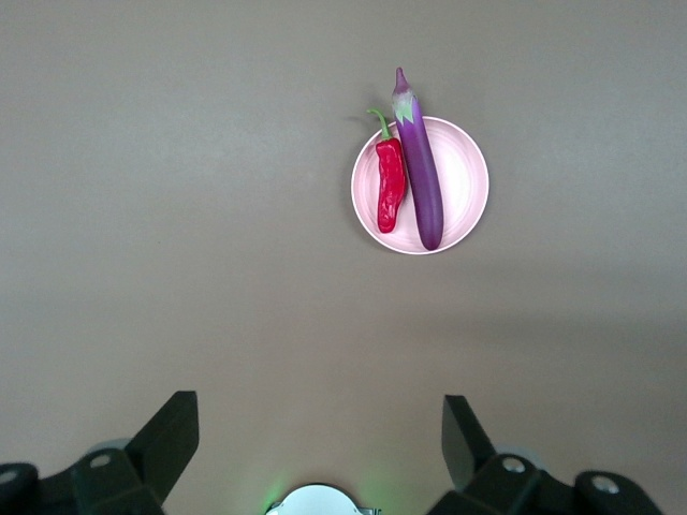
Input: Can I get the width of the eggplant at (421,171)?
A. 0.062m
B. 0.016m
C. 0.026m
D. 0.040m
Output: D. 0.040m
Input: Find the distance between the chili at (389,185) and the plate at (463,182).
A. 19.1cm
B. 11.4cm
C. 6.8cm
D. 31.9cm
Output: B. 11.4cm
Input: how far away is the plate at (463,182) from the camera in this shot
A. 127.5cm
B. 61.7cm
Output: B. 61.7cm
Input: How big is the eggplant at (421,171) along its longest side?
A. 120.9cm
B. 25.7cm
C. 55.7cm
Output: B. 25.7cm
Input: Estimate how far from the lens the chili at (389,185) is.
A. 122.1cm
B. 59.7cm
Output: B. 59.7cm
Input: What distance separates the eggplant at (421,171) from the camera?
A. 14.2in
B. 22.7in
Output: B. 22.7in
